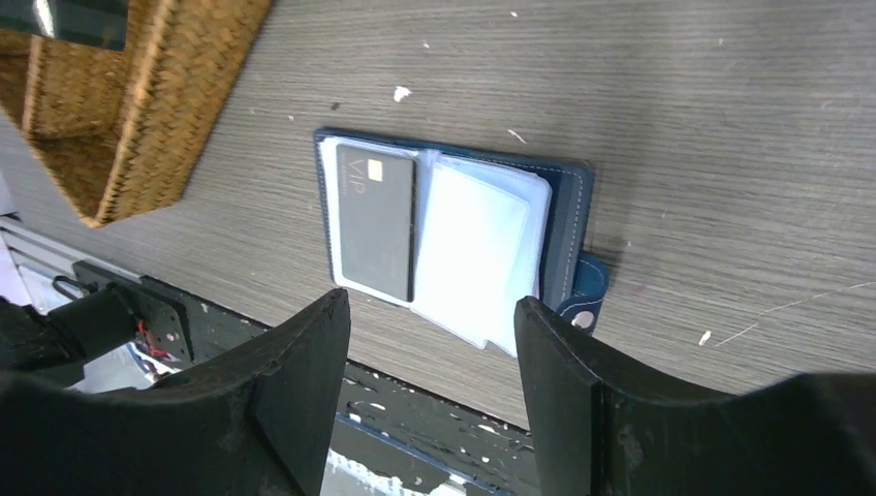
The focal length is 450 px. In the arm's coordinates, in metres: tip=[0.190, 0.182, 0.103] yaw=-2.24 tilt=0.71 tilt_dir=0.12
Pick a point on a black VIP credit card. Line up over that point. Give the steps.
Black VIP credit card: at (375, 175)
Where the gripper would land: (512, 235)
Error right in the picture ≈ -0.082 m
Error up in the picture ≈ 0.015 m
Picture right, in the arm's axes = (cos(yaw), sin(yaw)) = (cos(-2.24), sin(-2.24)) = (-0.620, -0.784)
Picture up, in the arm's axes = (-sin(yaw), cos(yaw)) = (0.784, -0.620)
Move = error right * picture right + error up * picture up = -0.082 * (-0.620, -0.784) + 0.015 * (0.784, -0.620) = (0.063, 0.055) m
New position = tip + move = (0.190, 0.182) + (0.063, 0.055) = (0.253, 0.237) m
Length of the move = sqrt(0.063^2 + 0.055^2) = 0.084 m
Already lined up (within 0.02 m)? 0.084 >= 0.02, so no
